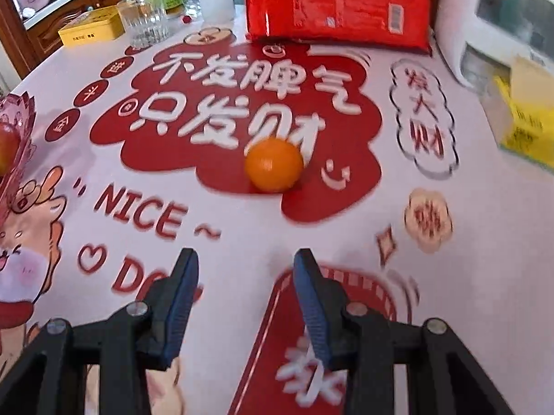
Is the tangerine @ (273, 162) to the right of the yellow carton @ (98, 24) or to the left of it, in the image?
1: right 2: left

1

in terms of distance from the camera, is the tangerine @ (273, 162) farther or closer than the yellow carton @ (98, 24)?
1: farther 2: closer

2

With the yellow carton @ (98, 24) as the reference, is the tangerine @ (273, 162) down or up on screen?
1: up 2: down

2

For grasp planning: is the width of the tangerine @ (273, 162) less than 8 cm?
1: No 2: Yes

2

